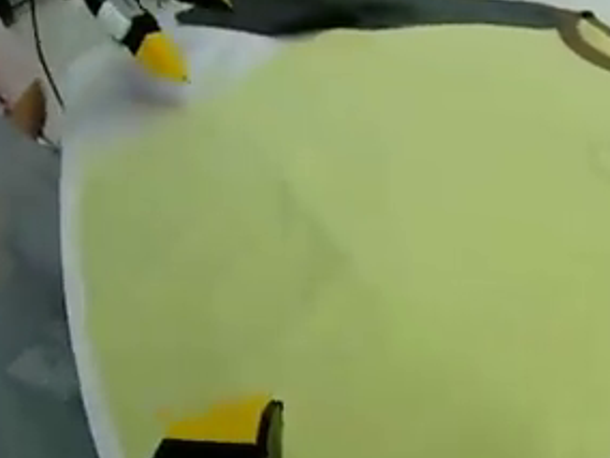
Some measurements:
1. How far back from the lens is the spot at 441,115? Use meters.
0.266 m
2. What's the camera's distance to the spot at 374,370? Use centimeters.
17.6 cm
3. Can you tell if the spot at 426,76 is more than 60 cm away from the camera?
no
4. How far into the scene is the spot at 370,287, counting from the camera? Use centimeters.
20.2 cm
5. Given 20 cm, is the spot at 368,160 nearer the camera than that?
no
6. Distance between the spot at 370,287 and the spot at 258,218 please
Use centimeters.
8.0 cm
